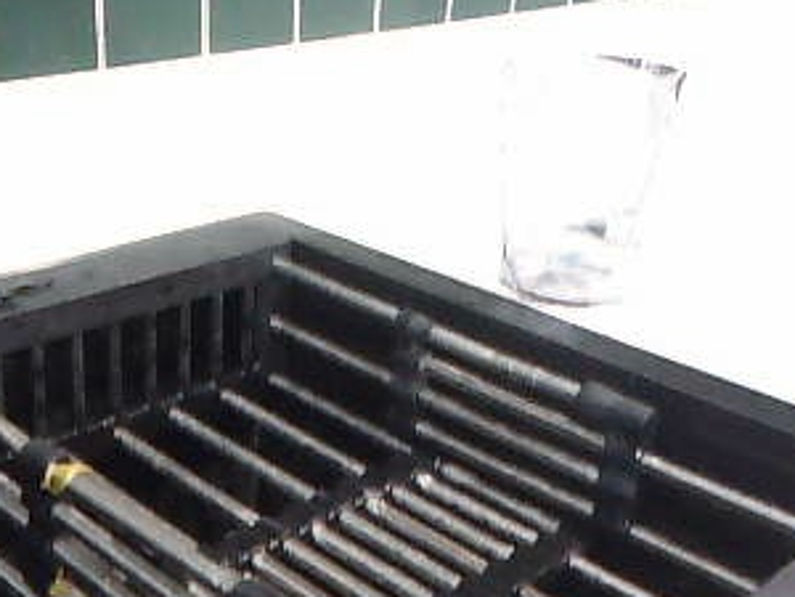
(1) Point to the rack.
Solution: column 311, row 492
